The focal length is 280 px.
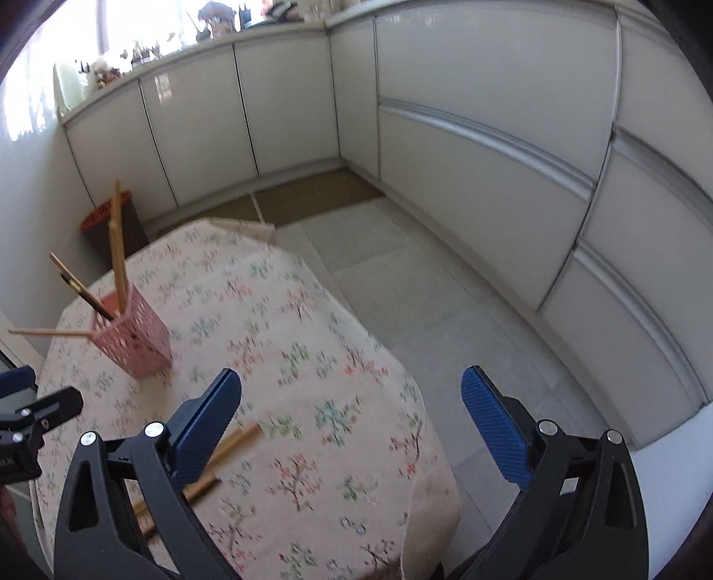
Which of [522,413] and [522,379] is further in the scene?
[522,379]

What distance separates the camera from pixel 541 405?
17.95 inches

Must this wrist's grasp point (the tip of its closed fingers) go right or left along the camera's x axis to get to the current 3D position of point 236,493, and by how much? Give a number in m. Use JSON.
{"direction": "left", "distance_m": 0.111}

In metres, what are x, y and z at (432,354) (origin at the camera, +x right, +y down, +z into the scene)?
(0.178, 0.132, 0.578)

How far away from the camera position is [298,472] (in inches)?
8.29

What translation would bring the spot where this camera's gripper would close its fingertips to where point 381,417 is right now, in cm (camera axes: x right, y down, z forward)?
(2.7, 8.1, 11.5)

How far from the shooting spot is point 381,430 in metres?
0.235

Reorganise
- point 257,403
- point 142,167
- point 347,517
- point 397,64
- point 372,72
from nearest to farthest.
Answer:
point 347,517 < point 257,403 < point 397,64 < point 372,72 < point 142,167

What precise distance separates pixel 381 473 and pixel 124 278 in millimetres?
349

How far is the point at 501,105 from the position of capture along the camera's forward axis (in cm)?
37.9

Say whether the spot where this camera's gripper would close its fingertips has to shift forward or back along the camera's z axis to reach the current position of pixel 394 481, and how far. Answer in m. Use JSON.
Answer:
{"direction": "forward", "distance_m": 0.070}

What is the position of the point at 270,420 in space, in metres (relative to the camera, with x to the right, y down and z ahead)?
(-0.082, 0.126, 0.247)

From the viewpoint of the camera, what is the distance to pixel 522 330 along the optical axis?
59.1 centimetres

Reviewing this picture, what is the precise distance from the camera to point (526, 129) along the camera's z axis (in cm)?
35.9

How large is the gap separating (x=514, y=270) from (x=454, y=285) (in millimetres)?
190

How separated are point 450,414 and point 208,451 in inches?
20.06

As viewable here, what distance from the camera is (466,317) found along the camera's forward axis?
2.087ft

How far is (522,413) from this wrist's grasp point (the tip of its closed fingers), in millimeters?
80

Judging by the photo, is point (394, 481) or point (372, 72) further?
point (372, 72)

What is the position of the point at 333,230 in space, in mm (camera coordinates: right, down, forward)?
(-62, -219, 921)

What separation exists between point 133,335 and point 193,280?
181mm

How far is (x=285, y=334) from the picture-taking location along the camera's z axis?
1.044 feet

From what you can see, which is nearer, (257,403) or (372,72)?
(257,403)

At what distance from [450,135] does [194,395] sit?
2.337ft

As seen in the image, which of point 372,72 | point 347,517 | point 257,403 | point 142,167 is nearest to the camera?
point 347,517

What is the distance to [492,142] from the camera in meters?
0.452
